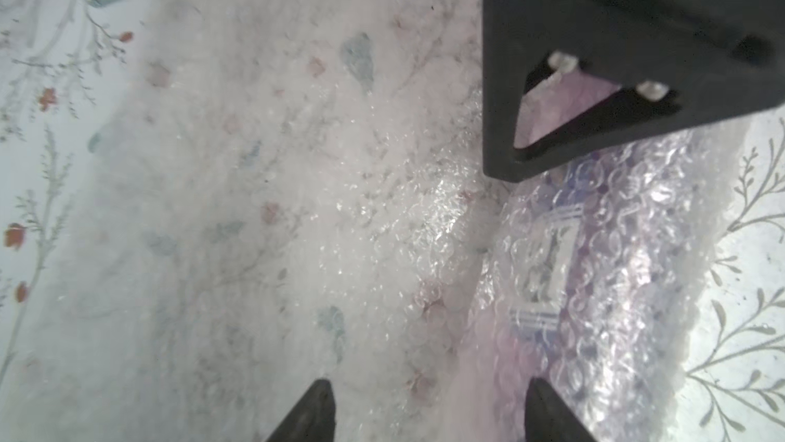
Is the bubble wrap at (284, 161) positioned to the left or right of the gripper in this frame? left
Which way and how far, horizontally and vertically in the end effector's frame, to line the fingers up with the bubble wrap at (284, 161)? left 7.9 centimetres, then up 2.2 centimetres
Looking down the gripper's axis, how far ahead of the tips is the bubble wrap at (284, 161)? 10.8 centimetres
